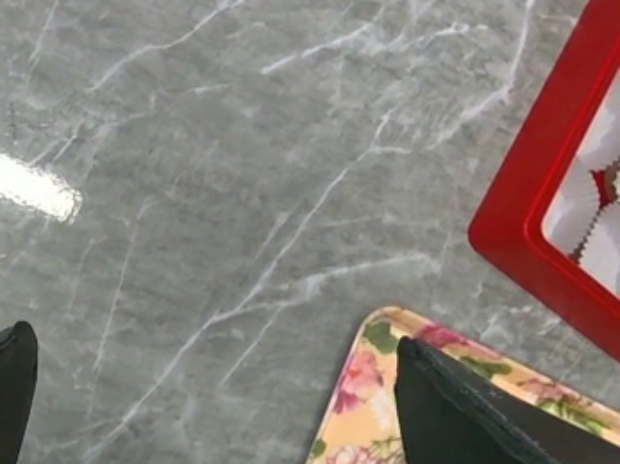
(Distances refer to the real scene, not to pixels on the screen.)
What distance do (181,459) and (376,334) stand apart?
0.14 metres

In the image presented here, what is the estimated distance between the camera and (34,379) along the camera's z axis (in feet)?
0.48

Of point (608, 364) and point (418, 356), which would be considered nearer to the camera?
point (418, 356)

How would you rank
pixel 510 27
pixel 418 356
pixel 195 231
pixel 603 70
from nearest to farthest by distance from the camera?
pixel 418 356 → pixel 195 231 → pixel 603 70 → pixel 510 27

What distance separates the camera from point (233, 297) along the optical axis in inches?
15.86

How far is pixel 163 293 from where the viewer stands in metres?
0.39

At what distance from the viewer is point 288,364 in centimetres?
41.4

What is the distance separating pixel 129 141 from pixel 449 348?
23.7 centimetres

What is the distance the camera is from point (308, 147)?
0.43 meters

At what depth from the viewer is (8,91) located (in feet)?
1.18

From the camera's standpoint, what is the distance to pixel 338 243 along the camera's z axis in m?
0.43

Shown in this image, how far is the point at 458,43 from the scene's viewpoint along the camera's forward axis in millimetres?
480

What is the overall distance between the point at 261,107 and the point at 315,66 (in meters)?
0.04

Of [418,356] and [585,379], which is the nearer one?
[418,356]

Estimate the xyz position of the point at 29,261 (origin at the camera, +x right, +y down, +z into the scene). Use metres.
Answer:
(-0.148, 0.015, 0.357)

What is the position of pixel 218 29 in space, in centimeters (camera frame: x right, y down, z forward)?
(-5.4, -11.8, 41.1)

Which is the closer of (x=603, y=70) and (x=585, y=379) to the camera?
(x=603, y=70)

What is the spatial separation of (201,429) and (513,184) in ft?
0.81

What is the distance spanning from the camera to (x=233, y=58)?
413 mm

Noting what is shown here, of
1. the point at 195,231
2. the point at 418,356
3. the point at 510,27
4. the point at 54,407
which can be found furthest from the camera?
the point at 510,27

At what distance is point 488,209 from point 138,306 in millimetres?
233

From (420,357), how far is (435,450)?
0.02m

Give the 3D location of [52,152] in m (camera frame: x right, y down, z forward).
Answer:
(-0.138, -0.043, 0.366)
